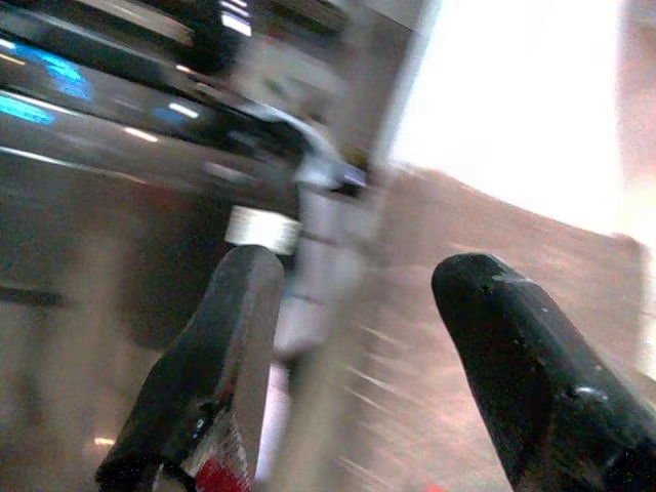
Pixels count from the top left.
1. Which has more distance from the camera: pixel (543, 181) or pixel (376, 208)?
pixel (543, 181)
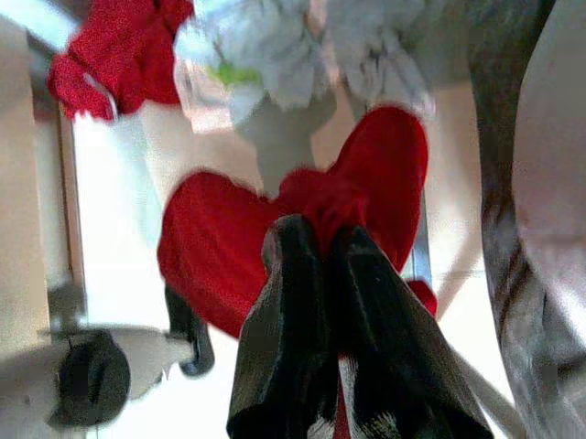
2. Which has more distance from the camera: pixel (365, 295) or pixel (174, 170)?
pixel (174, 170)
